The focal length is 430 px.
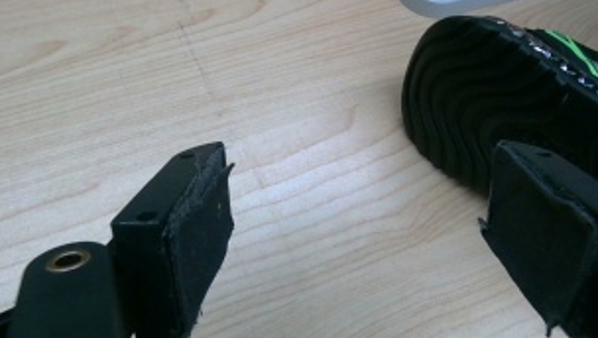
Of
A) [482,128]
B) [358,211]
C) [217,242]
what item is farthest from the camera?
[358,211]

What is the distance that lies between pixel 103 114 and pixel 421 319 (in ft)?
0.597

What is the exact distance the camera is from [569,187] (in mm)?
77

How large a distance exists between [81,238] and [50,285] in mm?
134

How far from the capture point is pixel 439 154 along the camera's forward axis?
0.680 ft

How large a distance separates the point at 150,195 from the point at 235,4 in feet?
0.710

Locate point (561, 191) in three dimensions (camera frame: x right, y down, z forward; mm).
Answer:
(51, 4, 78)

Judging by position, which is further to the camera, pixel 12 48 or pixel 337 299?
pixel 12 48

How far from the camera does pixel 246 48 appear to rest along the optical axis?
0.254 metres

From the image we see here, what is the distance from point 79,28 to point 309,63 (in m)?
0.131

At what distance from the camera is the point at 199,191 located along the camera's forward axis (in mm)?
91

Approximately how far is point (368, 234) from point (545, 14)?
0.222 metres

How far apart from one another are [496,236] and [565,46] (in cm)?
13.8

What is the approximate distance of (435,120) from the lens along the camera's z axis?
20.3 cm

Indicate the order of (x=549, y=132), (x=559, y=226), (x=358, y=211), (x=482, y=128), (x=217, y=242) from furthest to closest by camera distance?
(x=358, y=211) > (x=482, y=128) > (x=549, y=132) > (x=217, y=242) > (x=559, y=226)

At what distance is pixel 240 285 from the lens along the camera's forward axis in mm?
183

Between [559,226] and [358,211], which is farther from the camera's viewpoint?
[358,211]

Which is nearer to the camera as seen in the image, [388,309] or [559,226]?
[559,226]

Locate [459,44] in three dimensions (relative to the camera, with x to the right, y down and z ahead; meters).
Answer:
(0.069, -0.054, 0.180)

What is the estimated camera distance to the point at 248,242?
19.3cm

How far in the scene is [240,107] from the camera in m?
0.231

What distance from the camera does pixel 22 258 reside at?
18.4 cm

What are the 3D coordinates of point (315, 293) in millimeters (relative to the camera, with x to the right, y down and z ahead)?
(7, 54, 183)
